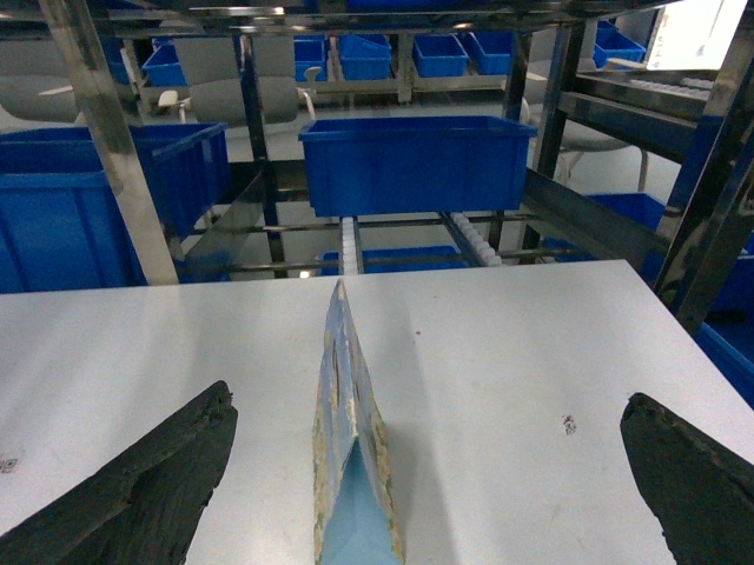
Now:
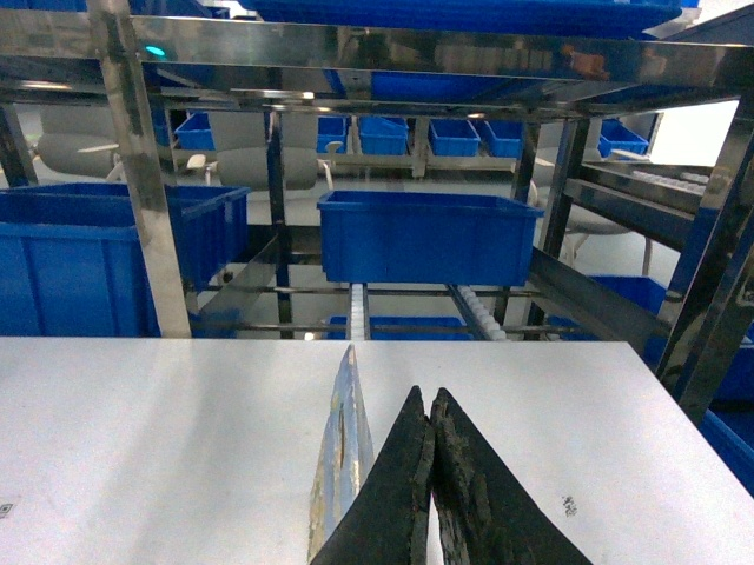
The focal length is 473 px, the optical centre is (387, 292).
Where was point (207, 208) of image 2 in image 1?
[182, 148]
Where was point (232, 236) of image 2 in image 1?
[213, 175]
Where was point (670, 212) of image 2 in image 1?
[670, 121]
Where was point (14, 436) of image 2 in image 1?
[10, 393]
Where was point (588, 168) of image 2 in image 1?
[583, 79]
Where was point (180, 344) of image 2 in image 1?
[168, 291]
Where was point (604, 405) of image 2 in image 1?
[603, 324]
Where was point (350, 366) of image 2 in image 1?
[340, 302]
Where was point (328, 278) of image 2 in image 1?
[316, 213]
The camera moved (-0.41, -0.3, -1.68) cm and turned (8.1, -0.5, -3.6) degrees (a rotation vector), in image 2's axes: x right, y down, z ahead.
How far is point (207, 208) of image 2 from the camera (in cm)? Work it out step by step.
In image 1: (182, 148)
Lens distortion: small
Without the rotation = (182, 148) rotated by (-8.1, 0.5, 3.6) degrees = (201, 207)
Disparity in x = 201 − 207 = -6 px, too small to triangulate
Estimated depth ≈ 87.4 cm
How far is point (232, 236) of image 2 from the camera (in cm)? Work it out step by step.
In image 1: (213, 175)
Lens distortion: small
Without the rotation = (213, 175) rotated by (-8.1, 0.5, 3.6) degrees = (227, 234)
Disparity in x = 227 − 232 = -5 px, too small to triangulate
Estimated depth ≈ 107.8 cm
